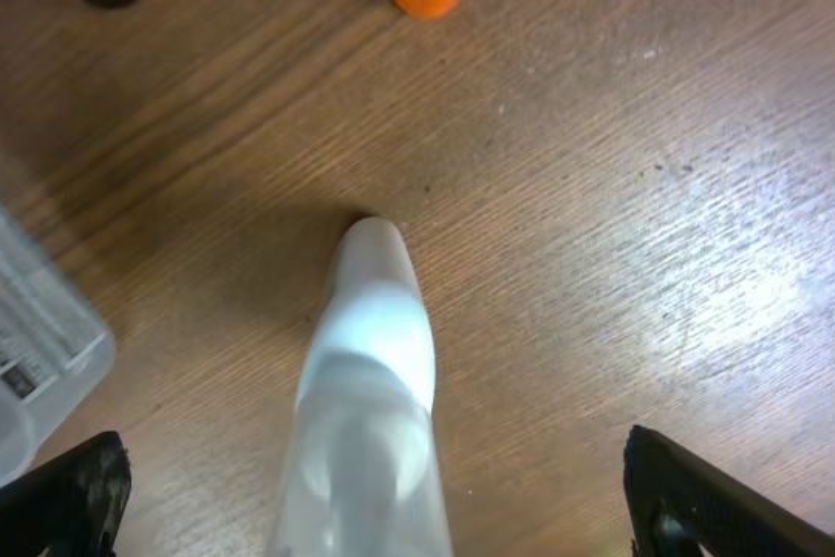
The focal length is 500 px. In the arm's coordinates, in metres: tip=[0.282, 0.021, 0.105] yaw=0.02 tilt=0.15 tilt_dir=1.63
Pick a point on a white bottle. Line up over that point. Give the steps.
White bottle: pixel (381, 365)
Spot straight below the gripper: (360, 285)
Offset right in the picture ≈ 0.004 m
Offset up in the picture ≈ 0.013 m (as if seen from straight overhead; perspective puts the point's pixel below the landing spot)
Picture right, in the arm's axes = (cos(yaw), sin(yaw)) = (cos(0.02), sin(0.02)) = (1.000, 0.020)
Picture up, in the arm's axes = (-sin(yaw), cos(yaw)) = (-0.020, 1.000)
Move = offset right × picture right + offset up × picture up = 0.004 × (1.000, 0.020) + 0.013 × (-0.020, 1.000) = (0.004, 0.013) m
Target = tip + move = (0.282, 0.021) + (0.004, 0.013) = (0.286, 0.034) m
Distance to move = √(0.004² + 0.013²) = 0.014 m
Lined up already (within 0.02 m)? 0.014 < 0.02, so yes
